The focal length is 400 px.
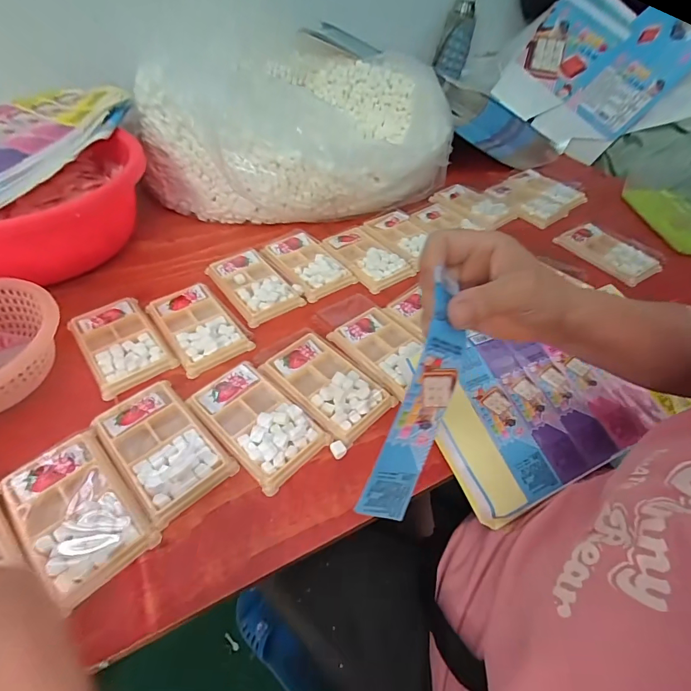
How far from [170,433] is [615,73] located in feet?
3.24

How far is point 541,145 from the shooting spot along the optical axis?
0.81 meters

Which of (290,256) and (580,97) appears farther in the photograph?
(580,97)

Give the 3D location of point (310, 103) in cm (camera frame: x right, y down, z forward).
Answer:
(-4.7, -32.4, 54.1)

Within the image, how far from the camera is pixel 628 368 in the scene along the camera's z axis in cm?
34.1

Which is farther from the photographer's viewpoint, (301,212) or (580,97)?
(580,97)

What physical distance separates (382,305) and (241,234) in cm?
26.5

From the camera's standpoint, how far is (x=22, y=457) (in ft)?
1.21

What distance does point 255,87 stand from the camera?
54.1 centimetres

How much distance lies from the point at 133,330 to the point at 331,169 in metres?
0.34

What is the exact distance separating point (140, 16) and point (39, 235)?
723 millimetres

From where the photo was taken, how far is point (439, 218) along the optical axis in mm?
648

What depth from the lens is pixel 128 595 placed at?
0.30 metres

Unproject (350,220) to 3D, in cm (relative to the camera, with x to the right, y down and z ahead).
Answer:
(0.9, -20.1, 64.9)

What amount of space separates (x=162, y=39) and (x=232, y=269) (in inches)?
28.78

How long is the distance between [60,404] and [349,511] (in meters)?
0.31

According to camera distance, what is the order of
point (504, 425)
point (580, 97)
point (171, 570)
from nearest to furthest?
point (171, 570) < point (504, 425) < point (580, 97)

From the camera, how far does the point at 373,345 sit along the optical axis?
0.47 metres

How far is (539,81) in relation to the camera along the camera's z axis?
32.68 inches

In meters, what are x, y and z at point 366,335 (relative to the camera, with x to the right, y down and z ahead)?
(0.025, -0.012, 0.479)

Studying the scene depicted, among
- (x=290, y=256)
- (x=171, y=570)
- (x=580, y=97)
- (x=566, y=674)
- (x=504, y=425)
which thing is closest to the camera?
(x=566, y=674)

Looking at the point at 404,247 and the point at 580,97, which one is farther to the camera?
the point at 580,97

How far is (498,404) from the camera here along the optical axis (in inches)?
15.96
